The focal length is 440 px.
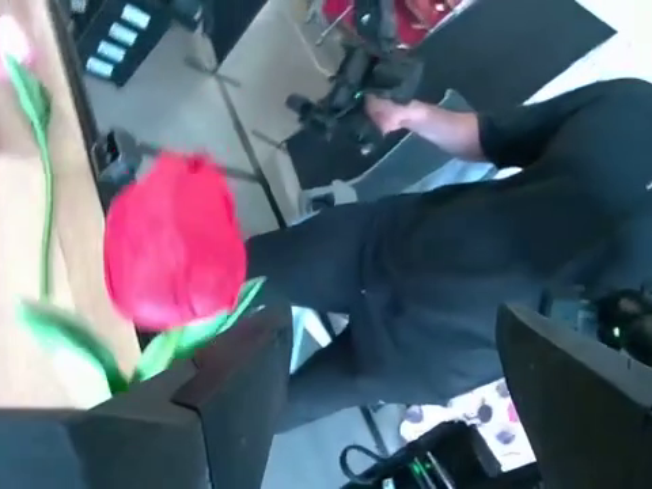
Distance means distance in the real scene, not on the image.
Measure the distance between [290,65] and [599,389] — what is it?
4123 mm

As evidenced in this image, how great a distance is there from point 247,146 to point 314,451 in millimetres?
1686

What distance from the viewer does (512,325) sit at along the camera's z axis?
3.66 inches

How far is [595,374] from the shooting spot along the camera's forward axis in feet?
0.214

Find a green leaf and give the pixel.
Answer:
[188, 345]

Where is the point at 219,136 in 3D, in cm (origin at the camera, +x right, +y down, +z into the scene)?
(-57.2, -58.5, 243.8)

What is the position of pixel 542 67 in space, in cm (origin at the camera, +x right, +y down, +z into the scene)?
(97.1, -79.5, 189.6)

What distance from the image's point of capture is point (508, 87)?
1969 millimetres

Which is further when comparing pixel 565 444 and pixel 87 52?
pixel 87 52

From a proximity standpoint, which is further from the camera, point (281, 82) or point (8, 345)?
point (281, 82)

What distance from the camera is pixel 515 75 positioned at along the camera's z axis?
6.437 ft

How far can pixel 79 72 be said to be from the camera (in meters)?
0.599

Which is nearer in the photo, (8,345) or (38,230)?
(8,345)

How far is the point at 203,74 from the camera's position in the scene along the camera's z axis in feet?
8.841

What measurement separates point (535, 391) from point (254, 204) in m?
2.289

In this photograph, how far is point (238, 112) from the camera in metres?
2.751

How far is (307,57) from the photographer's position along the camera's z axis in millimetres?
4362

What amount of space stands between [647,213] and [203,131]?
2.195m
